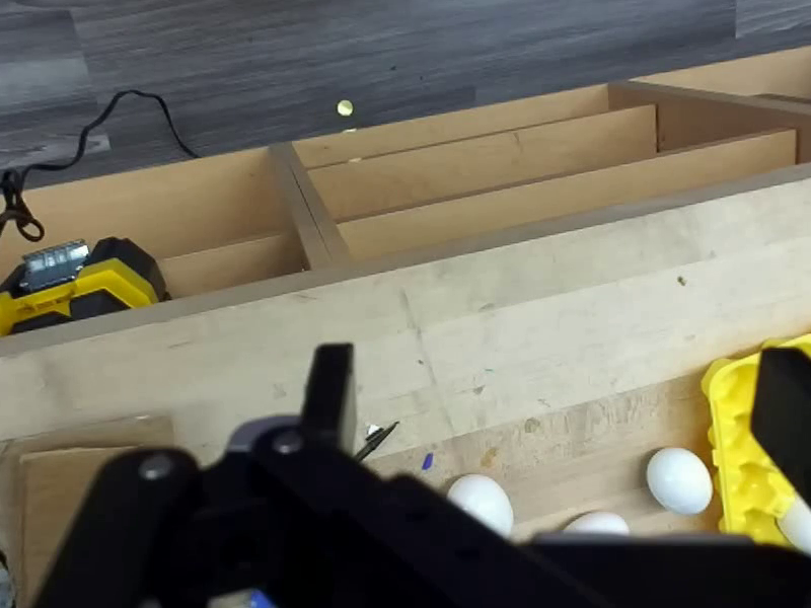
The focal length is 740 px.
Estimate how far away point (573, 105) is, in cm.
119.1
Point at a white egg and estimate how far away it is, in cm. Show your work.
Pixel: (677, 470)
Edge pixels: (653, 454), (706, 507)
Apparent size = sqrt((706 - 653)**2 + (507 - 454)**2) = 75 px
Actual size ~ 5.7 cm
Distance from the camera = focal length * actual size / apparent size = 740 * 5.7 / 75 = 56.2 cm
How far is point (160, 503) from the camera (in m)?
0.099
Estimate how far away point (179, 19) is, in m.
1.234
